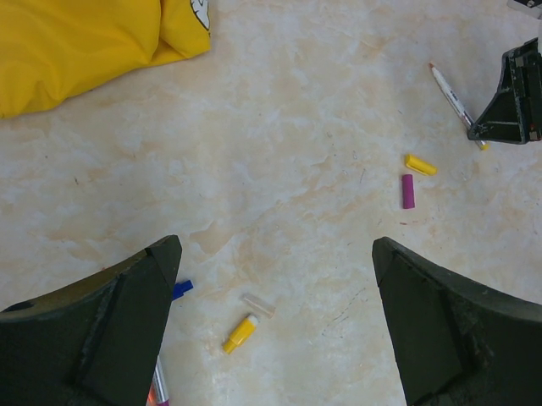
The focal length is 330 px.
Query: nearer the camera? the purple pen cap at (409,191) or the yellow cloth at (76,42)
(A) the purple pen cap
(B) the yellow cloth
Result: (B) the yellow cloth
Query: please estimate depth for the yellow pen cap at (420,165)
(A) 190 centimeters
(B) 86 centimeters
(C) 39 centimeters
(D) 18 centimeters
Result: (C) 39 centimeters
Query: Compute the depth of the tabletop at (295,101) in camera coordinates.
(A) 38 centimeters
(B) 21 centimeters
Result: (A) 38 centimeters
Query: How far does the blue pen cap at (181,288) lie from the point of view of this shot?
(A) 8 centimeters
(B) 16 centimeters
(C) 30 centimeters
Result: (C) 30 centimeters
